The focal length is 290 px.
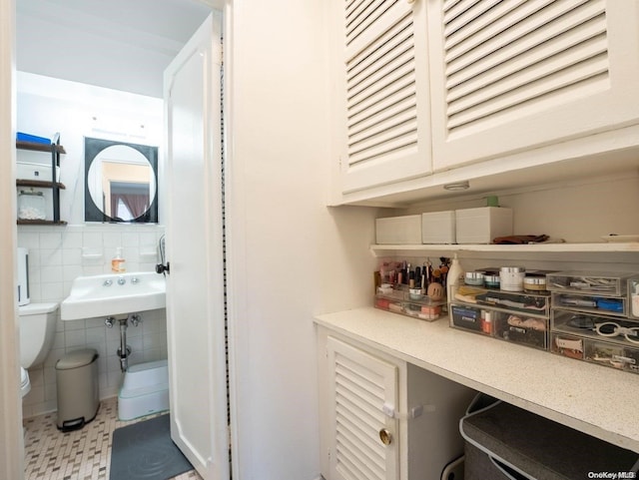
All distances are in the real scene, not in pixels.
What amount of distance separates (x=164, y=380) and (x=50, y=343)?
2.41ft

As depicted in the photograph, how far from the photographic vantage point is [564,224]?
99cm

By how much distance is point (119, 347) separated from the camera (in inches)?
83.7

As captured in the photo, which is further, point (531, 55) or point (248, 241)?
point (248, 241)

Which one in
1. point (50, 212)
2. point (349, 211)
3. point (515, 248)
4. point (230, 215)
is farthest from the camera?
point (50, 212)

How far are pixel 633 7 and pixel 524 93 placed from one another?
205mm

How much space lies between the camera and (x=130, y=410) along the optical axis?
1838 mm

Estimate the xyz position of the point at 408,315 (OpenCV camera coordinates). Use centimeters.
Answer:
(38, 33, 126)

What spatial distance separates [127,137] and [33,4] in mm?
980

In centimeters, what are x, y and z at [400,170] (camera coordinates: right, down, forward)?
(28, -24, 101)

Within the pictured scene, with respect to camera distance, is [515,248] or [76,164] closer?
[515,248]

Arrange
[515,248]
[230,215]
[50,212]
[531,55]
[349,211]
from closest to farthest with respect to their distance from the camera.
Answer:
[531,55]
[515,248]
[230,215]
[349,211]
[50,212]

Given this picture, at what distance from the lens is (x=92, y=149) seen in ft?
6.93

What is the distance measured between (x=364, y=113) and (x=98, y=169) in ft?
6.71

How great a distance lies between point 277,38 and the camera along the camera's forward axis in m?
1.20

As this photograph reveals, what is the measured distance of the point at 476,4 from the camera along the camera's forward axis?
0.79 meters

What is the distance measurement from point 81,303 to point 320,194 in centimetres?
149

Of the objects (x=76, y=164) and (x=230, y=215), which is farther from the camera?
(x=76, y=164)

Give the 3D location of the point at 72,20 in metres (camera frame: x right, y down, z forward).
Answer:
(-1.19, -1.06, 1.41)

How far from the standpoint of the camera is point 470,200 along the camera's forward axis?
1234mm

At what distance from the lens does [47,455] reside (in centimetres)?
154

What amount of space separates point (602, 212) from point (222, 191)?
1.31 m

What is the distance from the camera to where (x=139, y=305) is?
5.94 ft
